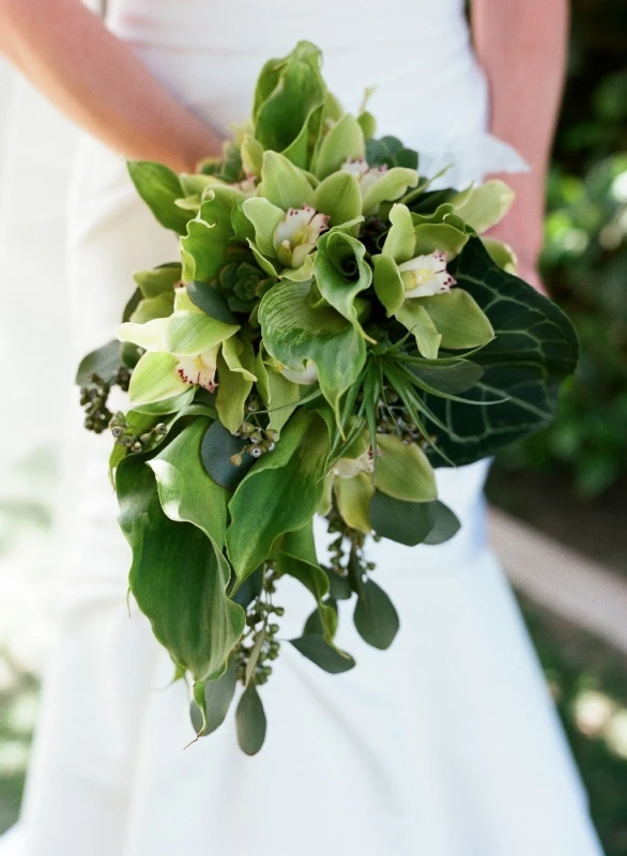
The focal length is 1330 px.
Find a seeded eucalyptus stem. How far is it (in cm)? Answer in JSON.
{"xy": [259, 633], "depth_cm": 81.3}
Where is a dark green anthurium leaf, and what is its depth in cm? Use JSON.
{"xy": [505, 362], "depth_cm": 91.7}
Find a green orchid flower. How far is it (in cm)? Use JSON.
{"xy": [428, 281], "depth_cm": 80.7}
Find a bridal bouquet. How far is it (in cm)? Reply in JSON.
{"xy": [308, 380], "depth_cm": 79.4}
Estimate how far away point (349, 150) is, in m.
0.870
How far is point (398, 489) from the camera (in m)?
0.839
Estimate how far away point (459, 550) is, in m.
1.177
